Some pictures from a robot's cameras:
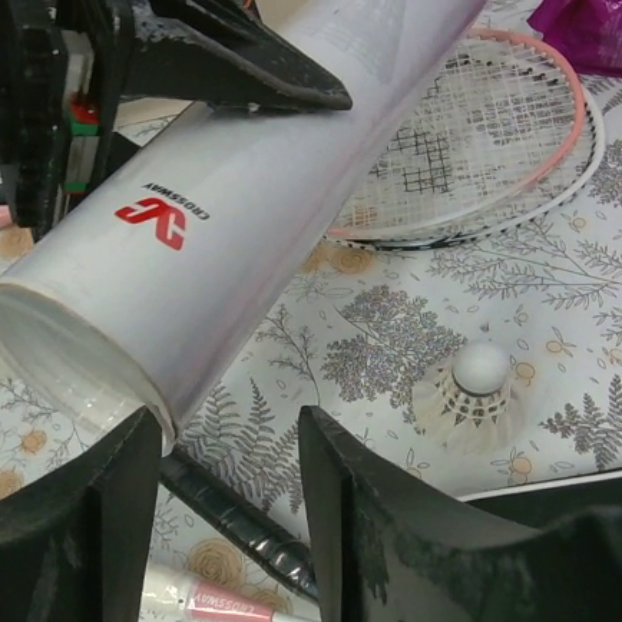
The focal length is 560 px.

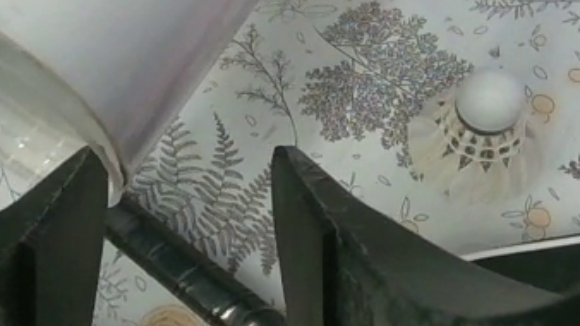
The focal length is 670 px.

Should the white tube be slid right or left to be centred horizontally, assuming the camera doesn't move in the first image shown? right
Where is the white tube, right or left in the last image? left
